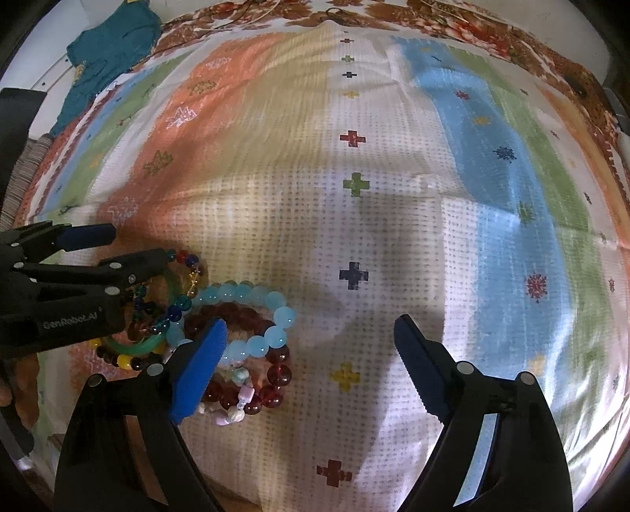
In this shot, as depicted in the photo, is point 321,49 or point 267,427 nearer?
point 267,427

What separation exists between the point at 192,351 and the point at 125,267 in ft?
0.23

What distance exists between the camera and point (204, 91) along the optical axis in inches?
8.93

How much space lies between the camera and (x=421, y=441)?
0.10 m

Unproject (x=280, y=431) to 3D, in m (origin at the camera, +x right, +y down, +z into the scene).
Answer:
(-0.019, 0.096, 0.108)

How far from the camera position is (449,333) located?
0.12m

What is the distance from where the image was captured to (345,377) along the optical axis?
0.378 feet

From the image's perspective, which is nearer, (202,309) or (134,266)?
(134,266)

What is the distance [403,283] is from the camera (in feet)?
0.42

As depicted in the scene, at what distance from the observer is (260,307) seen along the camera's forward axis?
13.5 centimetres

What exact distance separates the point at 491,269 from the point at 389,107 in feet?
0.53

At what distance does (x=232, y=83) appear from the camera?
0.745 feet

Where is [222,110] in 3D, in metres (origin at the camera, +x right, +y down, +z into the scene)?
(-0.096, -0.152, 0.204)

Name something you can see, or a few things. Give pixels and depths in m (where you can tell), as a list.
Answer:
- pale blue bead bracelet (252, 294)
- striped cloth (354, 177): 0.145 m
- dark red bead bracelet (276, 374)

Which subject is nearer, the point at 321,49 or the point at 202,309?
the point at 202,309

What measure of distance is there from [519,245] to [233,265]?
201 mm

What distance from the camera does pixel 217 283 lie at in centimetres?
14.3

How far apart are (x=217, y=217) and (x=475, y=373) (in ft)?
0.54
